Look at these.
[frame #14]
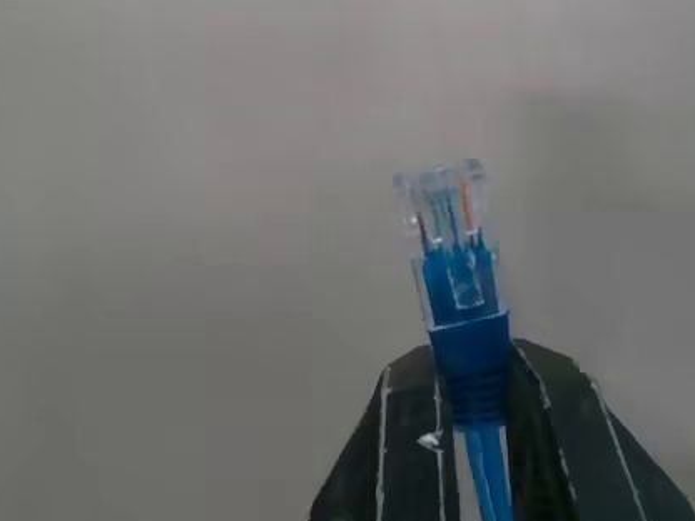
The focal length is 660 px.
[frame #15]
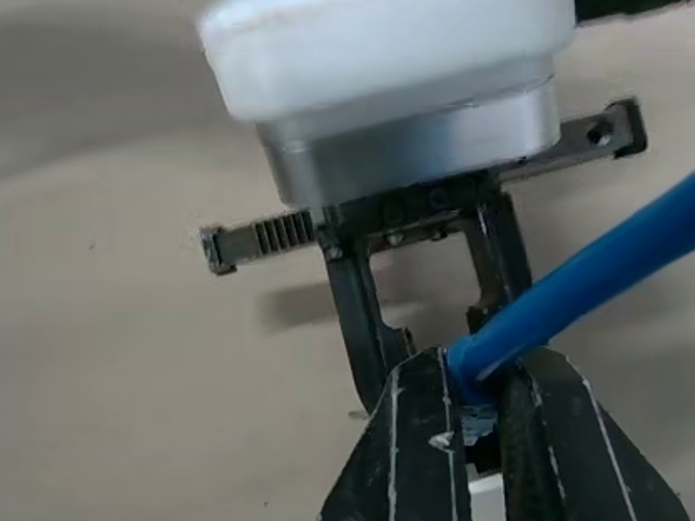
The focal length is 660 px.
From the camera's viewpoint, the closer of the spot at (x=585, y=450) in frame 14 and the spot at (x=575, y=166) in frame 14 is the spot at (x=585, y=450) in frame 14.
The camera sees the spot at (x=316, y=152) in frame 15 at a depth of 10 cm.
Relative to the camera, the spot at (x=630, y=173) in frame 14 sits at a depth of 12 cm.
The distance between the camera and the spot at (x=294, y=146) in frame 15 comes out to 10 cm.
